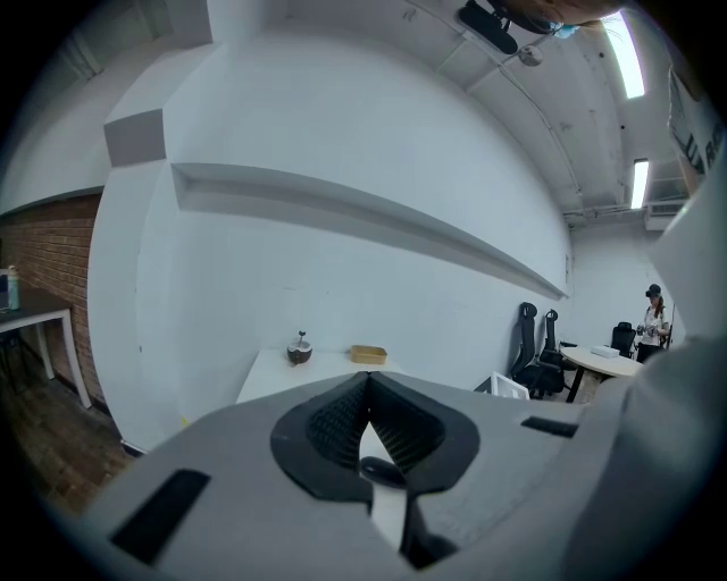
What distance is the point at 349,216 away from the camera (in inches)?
32.51

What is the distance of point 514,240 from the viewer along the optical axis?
1.181 m

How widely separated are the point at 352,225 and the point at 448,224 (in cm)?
53.0

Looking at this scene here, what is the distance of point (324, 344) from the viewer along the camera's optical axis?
32.04 inches

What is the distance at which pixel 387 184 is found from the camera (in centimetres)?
73.0

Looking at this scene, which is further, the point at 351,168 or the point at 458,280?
the point at 458,280

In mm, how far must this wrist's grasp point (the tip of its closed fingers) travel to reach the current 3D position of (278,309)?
746

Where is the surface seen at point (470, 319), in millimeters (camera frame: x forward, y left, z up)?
(1210, -823, -247)

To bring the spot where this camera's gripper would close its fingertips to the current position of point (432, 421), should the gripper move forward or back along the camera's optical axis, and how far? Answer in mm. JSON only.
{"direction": "back", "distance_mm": 56}

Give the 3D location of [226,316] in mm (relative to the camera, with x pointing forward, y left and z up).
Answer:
(652, 632, -128)

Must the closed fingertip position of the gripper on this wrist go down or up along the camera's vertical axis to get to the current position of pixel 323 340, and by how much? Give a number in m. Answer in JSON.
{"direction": "down", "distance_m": 0.208}

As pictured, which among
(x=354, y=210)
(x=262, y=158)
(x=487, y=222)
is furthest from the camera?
(x=487, y=222)

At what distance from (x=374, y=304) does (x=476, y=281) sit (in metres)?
0.894

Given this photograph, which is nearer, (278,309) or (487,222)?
(278,309)

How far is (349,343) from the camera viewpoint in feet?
2.816

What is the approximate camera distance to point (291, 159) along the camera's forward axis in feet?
1.878

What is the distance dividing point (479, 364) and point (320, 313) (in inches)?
58.29

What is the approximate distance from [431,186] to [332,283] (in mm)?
740

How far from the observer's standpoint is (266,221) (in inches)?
27.34

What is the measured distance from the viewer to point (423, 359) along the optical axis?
1.050m

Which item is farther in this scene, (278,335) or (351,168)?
(278,335)

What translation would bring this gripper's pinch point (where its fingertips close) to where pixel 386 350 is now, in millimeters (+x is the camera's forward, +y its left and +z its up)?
(830, -113, -301)

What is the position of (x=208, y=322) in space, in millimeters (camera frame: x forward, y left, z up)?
(620, 724, -161)

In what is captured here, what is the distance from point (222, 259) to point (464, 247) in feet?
4.816

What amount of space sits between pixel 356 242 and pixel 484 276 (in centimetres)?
111.5

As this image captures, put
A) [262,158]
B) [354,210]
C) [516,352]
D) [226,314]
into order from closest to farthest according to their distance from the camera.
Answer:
[262,158] → [226,314] → [354,210] → [516,352]

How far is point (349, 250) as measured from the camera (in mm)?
836
